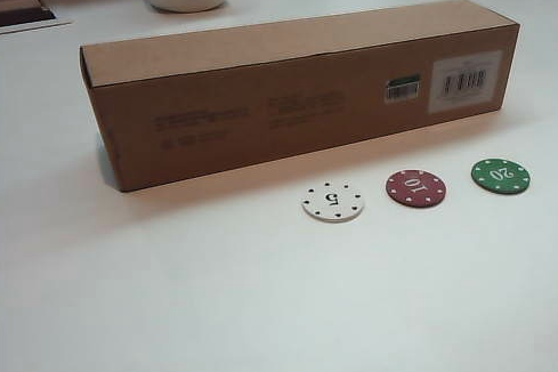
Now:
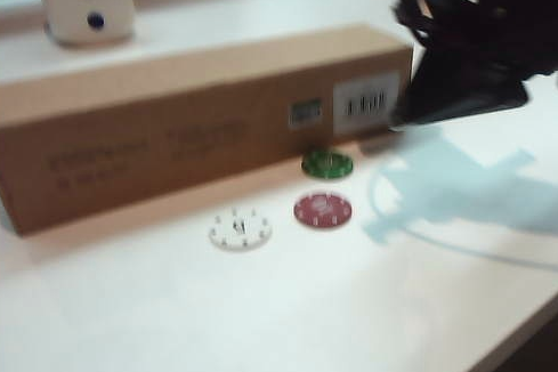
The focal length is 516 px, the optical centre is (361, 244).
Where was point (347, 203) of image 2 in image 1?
[441, 182]
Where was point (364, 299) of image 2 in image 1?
[460, 283]
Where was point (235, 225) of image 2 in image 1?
[328, 196]
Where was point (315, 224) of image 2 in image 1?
[407, 201]
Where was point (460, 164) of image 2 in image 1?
out of view
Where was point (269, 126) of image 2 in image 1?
[366, 99]
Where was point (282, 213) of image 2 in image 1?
[374, 188]
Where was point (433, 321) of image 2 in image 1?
[533, 312]
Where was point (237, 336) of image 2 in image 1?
[331, 308]
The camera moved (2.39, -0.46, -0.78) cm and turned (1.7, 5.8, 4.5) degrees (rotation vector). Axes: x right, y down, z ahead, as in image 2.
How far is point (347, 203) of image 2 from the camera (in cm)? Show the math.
Match in image 1: (441, 182)
Lens distortion: small
Corrected for the turn = (441, 182) rotated by (-1.7, -5.8, -4.5) degrees = (384, 194)
Shift in x = 384 - 347 = 37 px
Pixels from centre = 384 - 361 = 23 px
Depth = (focal length × move right - pixels from centre × move ahead) / shift = (516 × 2.39 - 23 × (-0.78)) / 37 = (1233.24 - (-17.94)) / 37 = 1251.18 / 37 = 33.8 cm
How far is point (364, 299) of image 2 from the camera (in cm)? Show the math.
Match in image 1: (460, 283)
Lens distortion: small
Corrected for the turn = (460, 283) rotated by (-1.7, -5.8, -4.5) degrees = (410, 292)
Shift in x = 410 - 364 = 46 px
Pixels from centre = 410 - 361 = 49 px
Depth = (focal length × move right - pixels from centre × move ahead) / shift = (516 × 2.39 - 49 × (-0.78)) / 46 = (1233.24 - (-38.22)) / 46 = 1271.46 / 46 = 27.6 cm
